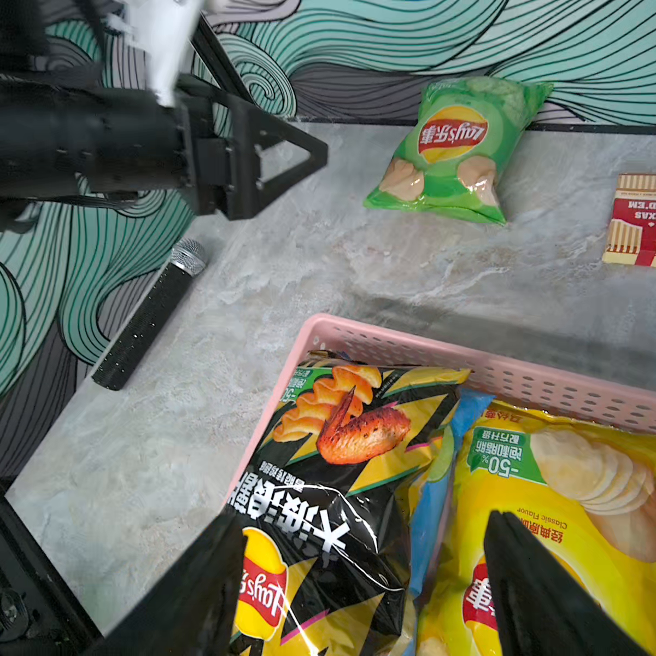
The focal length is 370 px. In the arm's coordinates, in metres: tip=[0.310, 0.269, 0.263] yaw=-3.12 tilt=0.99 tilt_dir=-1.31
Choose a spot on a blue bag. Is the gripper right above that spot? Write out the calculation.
Blue bag: at (428, 511)
Going straight down, the gripper lands at: (456, 535)
Offset right in the picture ≈ -0.017 m
Offset up in the picture ≈ 0.014 m
Picture right, in the arm's axes = (cos(yaw), sin(yaw)) = (cos(-3.12), sin(-3.12)) = (-1.000, -0.022)
Picture up, in the arm's axes = (-sin(yaw), cos(yaw)) = (0.022, -1.000)
Move = offset right * picture right + offset up * picture up = -0.017 * (-1.000, -0.022) + 0.014 * (0.022, -1.000) = (0.017, -0.014) m
New position = tip + move = (0.310, 0.269) + (0.017, -0.014) = (0.327, 0.255) m
Distance to move = sqrt(0.017^2 + (-0.014)^2) = 0.022 m
Lined up (within 0.02 m)? 0.022 >= 0.02, so no
